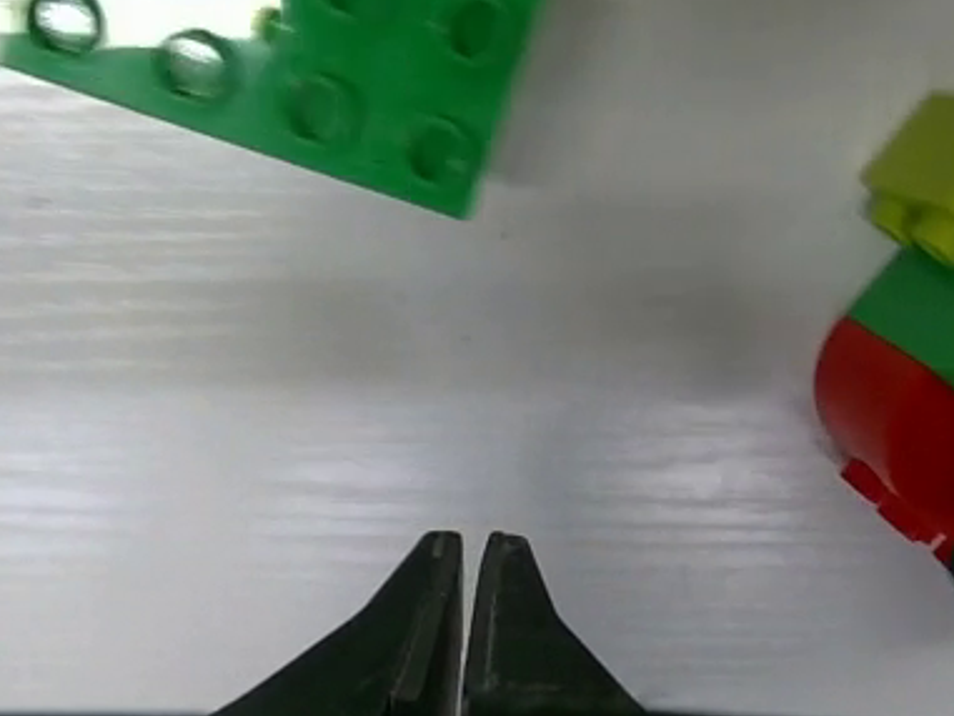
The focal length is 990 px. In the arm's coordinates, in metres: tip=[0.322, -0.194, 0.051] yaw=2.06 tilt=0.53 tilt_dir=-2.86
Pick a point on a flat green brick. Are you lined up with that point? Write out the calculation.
Flat green brick: pixel (279, 28)
Spot straight below the gripper: (434, 460)
Offset right in the image: about -0.020 m
Offset up in the image: about 0.074 m
Image right, in the arm's axes = (cos(yaw), sin(yaw)) = (cos(2.06), sin(2.06)) = (-0.470, 0.883)
Image up, in the arm's axes = (-sin(yaw), cos(yaw)) = (-0.883, -0.470)
Move = offset right * image right + offset up * image up = -0.020 * (-0.470, 0.883) + 0.074 * (-0.883, -0.470) = (-0.056, -0.052) m
New position = tip + move = (0.322, -0.194) + (-0.056, -0.052) = (0.266, -0.246) m
Length of the move = sqrt((-0.056)^2 + (-0.052)^2) = 0.076 m
Lined up (within 0.02 m)? 0.076 >= 0.02, so no
